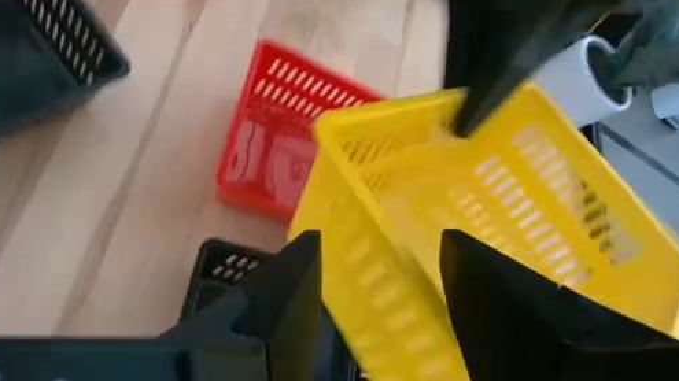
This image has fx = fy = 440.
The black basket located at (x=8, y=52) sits 272 millimeters from the gripper's fingertips.
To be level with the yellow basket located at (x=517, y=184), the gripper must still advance 98 millimeters.
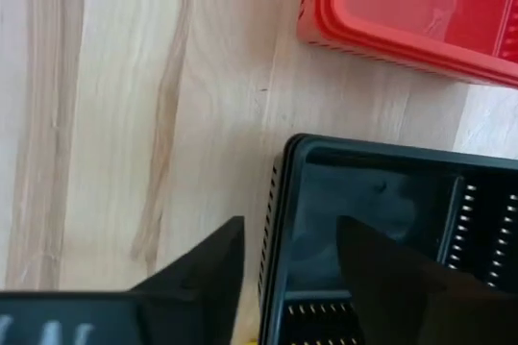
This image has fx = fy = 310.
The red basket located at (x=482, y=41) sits 176 millimeters from the gripper's fingertips.
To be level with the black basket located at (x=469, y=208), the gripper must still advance 82 millimeters.
